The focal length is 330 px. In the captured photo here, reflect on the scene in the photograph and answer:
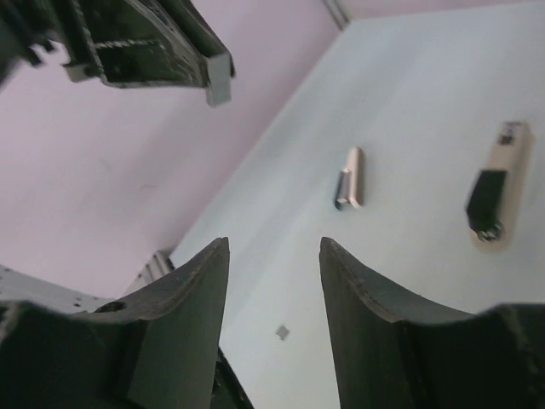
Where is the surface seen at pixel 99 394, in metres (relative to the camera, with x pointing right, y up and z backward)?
(-0.026, -0.027, -0.048)

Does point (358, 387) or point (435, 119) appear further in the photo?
point (435, 119)

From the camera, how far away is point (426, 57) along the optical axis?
0.557m

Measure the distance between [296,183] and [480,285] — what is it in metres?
0.342

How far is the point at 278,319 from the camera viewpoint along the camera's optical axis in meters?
0.479

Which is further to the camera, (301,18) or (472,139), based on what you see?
(301,18)

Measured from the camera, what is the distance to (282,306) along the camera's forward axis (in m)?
0.487

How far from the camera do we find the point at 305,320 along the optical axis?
0.450m

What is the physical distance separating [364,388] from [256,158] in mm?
683

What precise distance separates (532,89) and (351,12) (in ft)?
1.611

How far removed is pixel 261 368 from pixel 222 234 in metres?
0.290

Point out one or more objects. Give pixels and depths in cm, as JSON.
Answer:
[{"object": "stapler", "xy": [498, 183], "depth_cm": 32.5}]

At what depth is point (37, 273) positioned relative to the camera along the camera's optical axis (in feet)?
2.253

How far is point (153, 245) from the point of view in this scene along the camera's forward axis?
0.786 meters

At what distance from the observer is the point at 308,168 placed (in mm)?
607

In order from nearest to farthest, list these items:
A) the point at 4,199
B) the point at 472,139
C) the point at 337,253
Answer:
the point at 337,253 → the point at 472,139 → the point at 4,199

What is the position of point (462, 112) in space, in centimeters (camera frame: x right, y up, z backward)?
(25.8, 13.0, -45.7)

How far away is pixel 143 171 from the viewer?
709 mm
